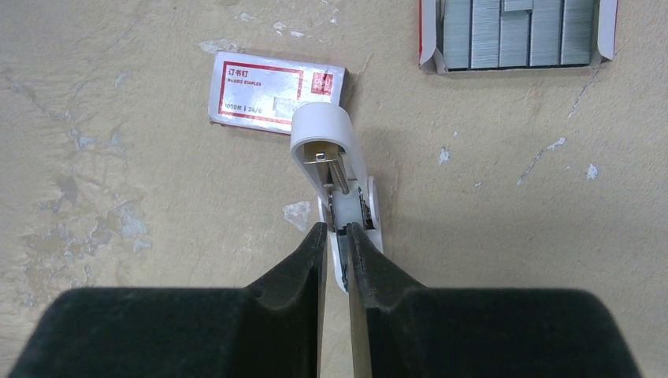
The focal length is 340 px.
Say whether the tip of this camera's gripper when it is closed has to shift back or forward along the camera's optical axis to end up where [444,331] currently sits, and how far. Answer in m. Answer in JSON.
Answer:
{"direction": "back", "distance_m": 0.118}

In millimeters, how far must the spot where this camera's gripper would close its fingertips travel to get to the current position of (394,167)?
53

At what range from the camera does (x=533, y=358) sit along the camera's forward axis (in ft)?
0.100

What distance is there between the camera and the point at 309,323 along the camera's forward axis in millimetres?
72

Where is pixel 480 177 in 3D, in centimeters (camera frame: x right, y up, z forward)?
(7.2, 0.9, 17.5)

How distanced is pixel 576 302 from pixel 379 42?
0.167 meters

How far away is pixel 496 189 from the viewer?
0.174 metres

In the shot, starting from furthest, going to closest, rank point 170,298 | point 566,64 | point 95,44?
point 95,44 > point 566,64 > point 170,298

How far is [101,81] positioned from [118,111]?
2.1 centimetres

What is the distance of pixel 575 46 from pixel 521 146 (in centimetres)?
4.9

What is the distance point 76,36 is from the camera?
0.204 metres

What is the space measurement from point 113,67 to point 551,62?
0.238 meters

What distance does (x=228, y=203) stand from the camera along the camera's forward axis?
201mm

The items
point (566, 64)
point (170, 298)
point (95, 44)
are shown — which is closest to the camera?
point (170, 298)

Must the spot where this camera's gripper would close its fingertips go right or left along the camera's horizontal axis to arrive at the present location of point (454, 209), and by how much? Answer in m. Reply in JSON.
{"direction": "right", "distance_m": 0.061}

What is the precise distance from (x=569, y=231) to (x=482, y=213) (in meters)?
0.043

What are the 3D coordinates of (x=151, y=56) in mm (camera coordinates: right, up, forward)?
(-110, 81, 197)

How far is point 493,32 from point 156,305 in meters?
0.176

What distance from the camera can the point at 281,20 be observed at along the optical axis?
0.182m

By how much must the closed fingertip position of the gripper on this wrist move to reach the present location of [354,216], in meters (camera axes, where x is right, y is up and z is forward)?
(0.008, 0.005, 0.018)

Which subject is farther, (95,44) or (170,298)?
(95,44)

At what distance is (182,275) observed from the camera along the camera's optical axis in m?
0.213

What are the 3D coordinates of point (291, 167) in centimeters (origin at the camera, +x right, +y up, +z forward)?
(-2.7, 1.5, 19.1)

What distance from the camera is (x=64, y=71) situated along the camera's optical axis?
0.683ft

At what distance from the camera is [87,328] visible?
3.2 centimetres

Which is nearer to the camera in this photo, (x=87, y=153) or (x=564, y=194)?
(x=564, y=194)

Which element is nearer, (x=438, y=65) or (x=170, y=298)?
(x=170, y=298)
